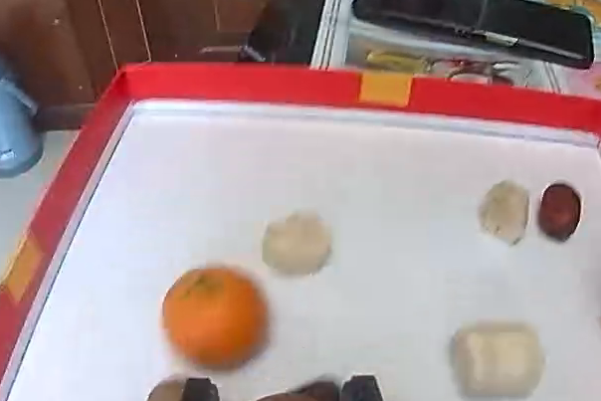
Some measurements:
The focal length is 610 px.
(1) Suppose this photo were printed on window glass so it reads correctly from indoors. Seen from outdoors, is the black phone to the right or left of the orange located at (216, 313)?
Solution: left
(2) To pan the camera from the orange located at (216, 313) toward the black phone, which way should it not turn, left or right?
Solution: left
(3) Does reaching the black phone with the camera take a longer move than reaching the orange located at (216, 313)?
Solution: yes
